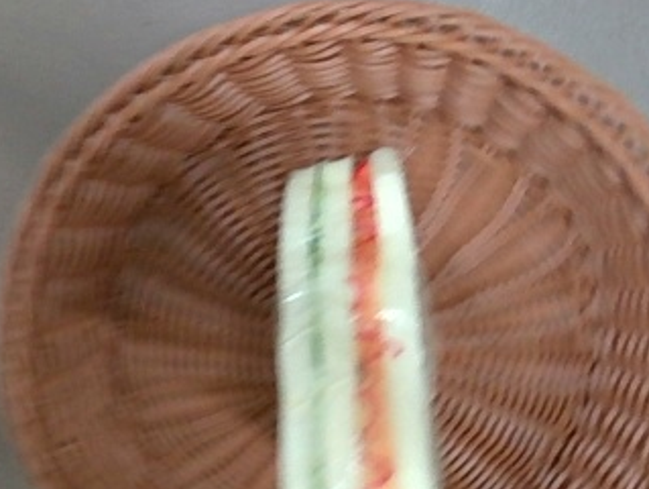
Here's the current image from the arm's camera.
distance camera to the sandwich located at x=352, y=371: 0.269 metres
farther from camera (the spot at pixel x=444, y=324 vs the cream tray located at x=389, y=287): not in frame
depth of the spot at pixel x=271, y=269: 0.347 metres
